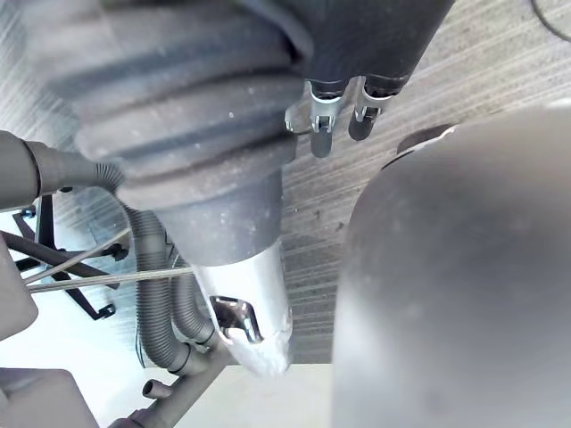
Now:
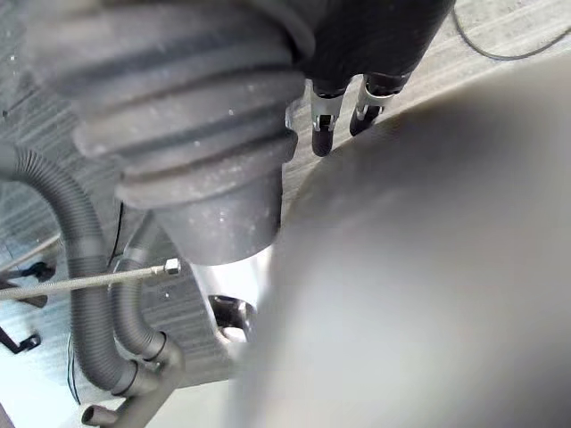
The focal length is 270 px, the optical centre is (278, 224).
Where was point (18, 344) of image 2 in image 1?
[97, 311]
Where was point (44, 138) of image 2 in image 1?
hidden
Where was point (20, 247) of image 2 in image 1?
[101, 230]
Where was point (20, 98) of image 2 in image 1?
hidden
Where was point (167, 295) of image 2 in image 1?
hidden
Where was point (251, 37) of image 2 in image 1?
on the gripper
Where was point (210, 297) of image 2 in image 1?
on the gripper
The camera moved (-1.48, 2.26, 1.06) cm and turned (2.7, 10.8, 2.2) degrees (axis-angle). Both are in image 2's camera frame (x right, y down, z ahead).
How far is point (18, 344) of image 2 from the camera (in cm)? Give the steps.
In image 1: (97, 311)
Lens distortion: small
Corrected for the turn = (97, 311) rotated by (-2.7, -10.8, -2.2) degrees = (11, 351)
Shift in x = 11 - 18 = -7 px, too small to triangulate
Estimated depth ≈ 96.3 cm
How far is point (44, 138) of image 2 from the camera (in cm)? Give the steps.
In image 1: hidden, so can't triangulate
Estimated depth ≈ 75.4 cm
